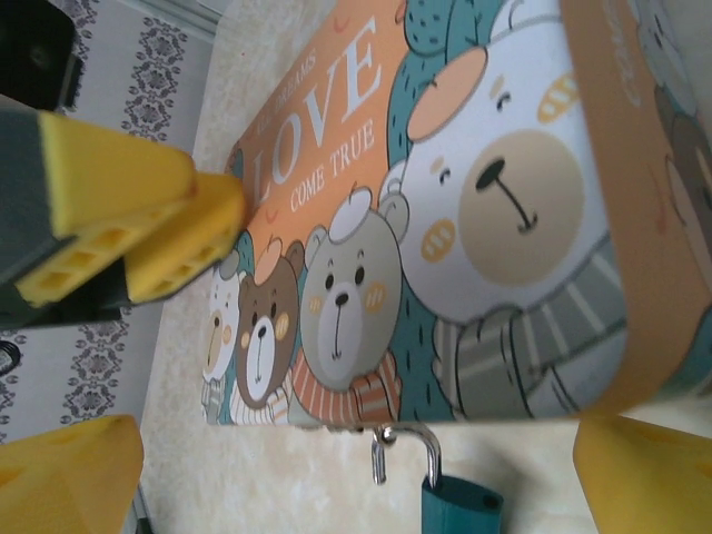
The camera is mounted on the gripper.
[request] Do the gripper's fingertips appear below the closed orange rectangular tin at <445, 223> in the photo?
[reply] Yes.
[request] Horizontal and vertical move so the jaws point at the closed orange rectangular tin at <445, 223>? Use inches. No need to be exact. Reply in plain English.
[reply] Move 1 inch to the right and 2 inches up.
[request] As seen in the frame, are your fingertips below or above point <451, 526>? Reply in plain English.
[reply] The fingertips appear above point <451, 526> in the frame.
